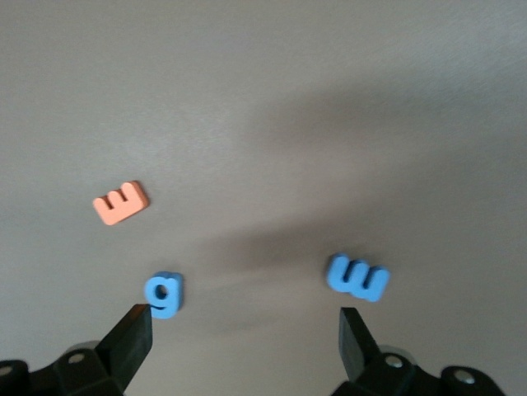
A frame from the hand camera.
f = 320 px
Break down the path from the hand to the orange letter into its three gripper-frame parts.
90 mm to the left, then 54 mm up, then 53 mm forward

